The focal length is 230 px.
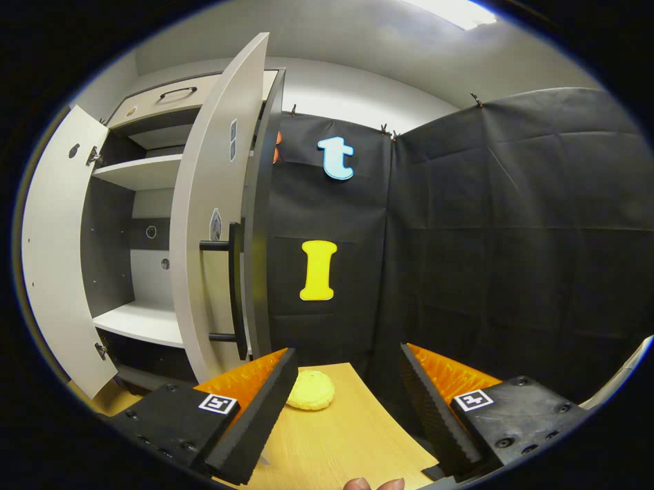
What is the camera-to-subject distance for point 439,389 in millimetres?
71

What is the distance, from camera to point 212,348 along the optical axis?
0.546ft

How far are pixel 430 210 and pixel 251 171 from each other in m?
0.82

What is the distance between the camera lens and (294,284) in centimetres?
100.7

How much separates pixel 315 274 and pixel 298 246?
0.556 feet

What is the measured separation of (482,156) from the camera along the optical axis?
25.18 inches

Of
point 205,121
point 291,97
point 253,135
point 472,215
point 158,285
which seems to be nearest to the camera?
point 205,121

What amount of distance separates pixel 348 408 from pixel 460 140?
1243 millimetres

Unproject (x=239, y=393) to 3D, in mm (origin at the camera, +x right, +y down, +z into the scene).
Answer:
(-43, 79, 77)

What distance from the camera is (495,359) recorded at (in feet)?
1.67

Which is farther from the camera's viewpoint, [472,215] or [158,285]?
[472,215]

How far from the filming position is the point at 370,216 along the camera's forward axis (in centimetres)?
115.6

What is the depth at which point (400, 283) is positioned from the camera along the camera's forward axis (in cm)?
104.8

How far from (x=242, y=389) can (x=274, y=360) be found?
0.135ft

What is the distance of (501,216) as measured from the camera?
58.4 centimetres

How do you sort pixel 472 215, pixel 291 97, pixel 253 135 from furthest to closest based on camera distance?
1. pixel 291 97
2. pixel 472 215
3. pixel 253 135

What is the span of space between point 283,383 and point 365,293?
1.09 m

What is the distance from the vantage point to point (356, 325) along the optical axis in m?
1.13

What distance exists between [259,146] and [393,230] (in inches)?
36.18

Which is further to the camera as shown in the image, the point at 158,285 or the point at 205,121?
the point at 158,285

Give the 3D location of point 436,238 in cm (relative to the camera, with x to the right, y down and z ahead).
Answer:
(46.7, -3.4, 87.1)

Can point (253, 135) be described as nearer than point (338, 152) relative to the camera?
Yes

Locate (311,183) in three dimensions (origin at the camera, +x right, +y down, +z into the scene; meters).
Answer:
(-0.078, -0.339, 1.033)
